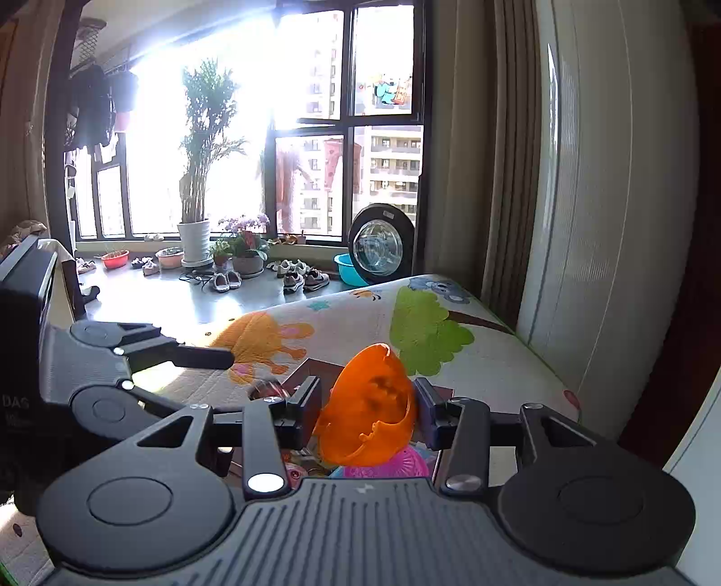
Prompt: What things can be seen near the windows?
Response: Potted plants, shoes, basins, hanging clothes, a washing machine door

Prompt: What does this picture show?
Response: A robot gripper holds an orange object over an open container in a bright room with a printed mat, large windows, plants and shoes.

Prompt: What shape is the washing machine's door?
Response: Round

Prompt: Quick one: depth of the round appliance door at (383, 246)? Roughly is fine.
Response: 6 ft

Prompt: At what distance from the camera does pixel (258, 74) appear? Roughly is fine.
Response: 7 ft

